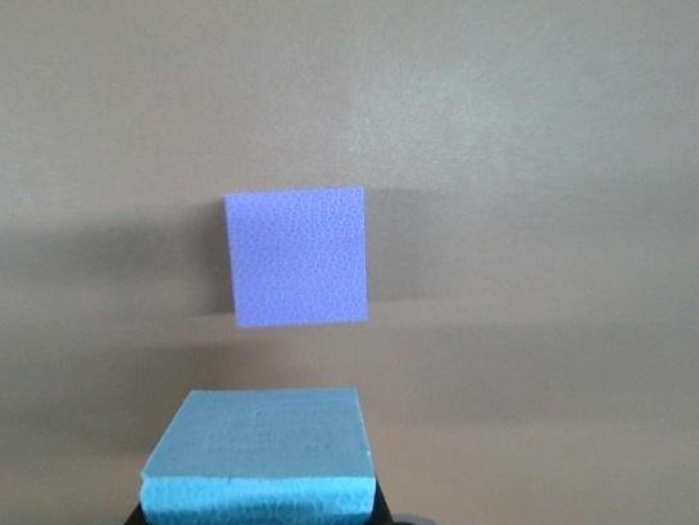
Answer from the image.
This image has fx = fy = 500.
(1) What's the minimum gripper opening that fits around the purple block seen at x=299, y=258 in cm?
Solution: I'd put it at 5.7 centimetres.
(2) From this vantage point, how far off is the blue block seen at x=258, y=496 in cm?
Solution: I'd say 12.3 centimetres.
